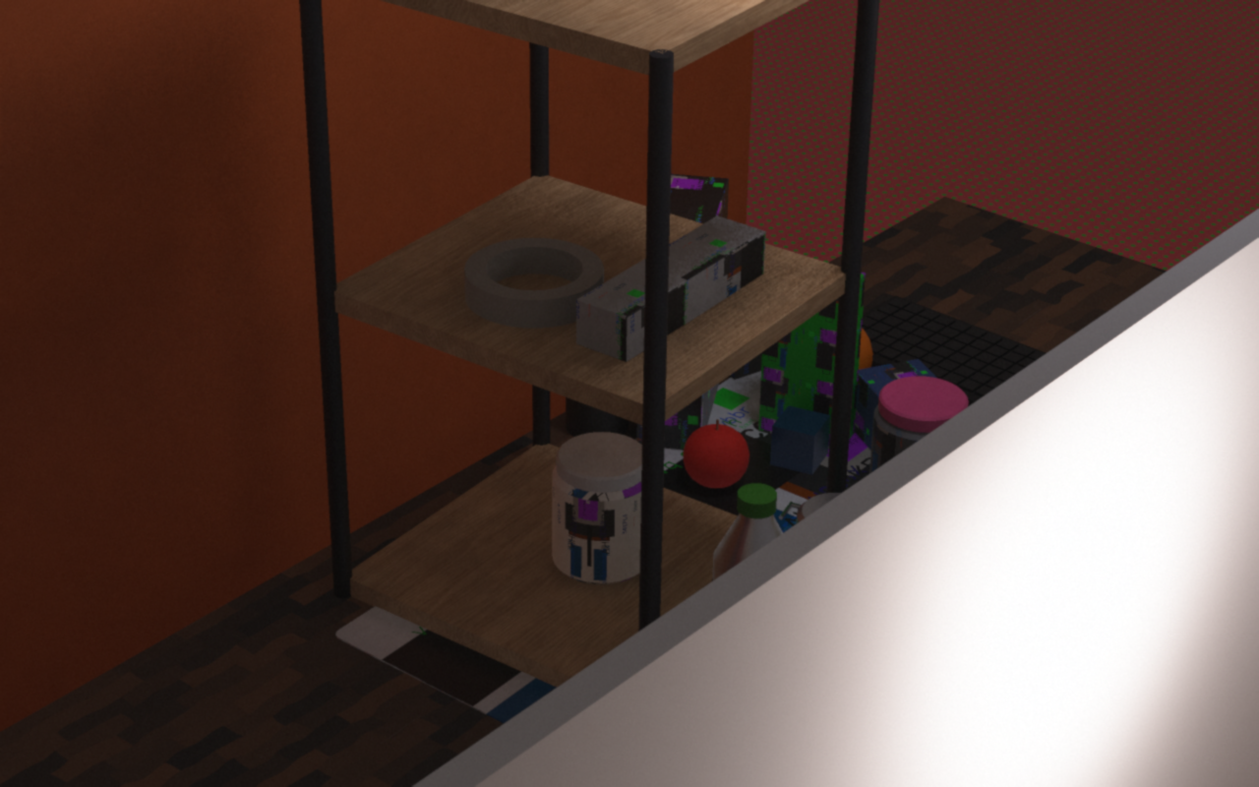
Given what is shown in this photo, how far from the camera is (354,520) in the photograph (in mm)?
2536

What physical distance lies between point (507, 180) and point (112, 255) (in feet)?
1.760

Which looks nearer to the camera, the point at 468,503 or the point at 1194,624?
the point at 1194,624

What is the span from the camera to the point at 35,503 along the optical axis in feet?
7.116

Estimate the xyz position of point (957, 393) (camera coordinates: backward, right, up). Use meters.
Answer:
(-2.039, 0.284, 0.000)

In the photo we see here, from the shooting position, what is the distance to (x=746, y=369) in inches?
91.41

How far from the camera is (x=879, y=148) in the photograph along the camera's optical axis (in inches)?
174.18

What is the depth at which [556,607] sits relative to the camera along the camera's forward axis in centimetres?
194.7

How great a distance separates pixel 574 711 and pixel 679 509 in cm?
104.1

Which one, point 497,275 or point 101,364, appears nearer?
point 497,275

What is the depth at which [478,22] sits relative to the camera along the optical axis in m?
1.643

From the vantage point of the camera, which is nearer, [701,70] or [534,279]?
[534,279]

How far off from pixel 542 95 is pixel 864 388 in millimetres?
430

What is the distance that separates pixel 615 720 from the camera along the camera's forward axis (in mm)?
1068

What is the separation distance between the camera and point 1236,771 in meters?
1.799

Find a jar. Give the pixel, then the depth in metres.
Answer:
[597, 508], 1.932 metres

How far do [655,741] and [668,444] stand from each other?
1.104 metres

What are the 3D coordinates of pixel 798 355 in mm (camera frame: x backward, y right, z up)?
(-2174, 156, 35)
